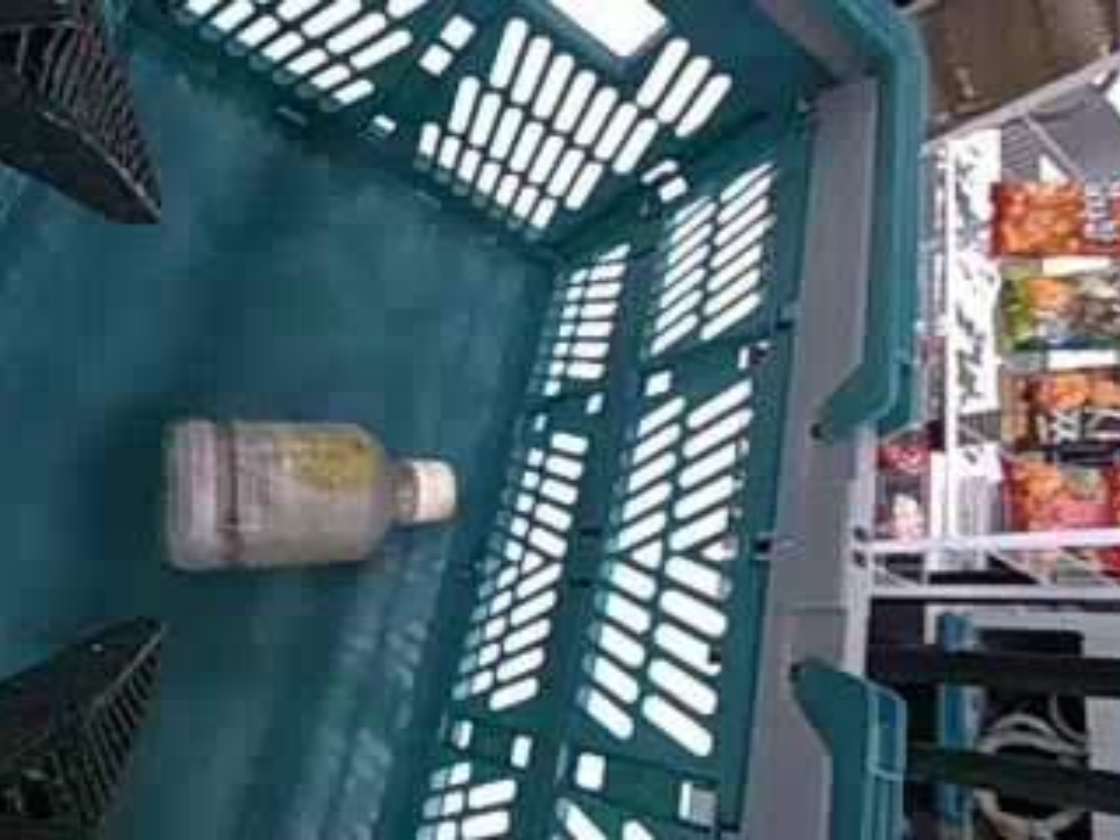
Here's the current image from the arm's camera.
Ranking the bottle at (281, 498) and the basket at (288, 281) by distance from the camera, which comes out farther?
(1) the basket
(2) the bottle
1

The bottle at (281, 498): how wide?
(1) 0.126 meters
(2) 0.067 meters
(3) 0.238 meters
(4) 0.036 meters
2

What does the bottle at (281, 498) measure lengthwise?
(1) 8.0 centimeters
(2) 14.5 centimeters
2

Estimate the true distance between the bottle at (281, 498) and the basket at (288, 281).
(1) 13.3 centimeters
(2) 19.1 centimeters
1

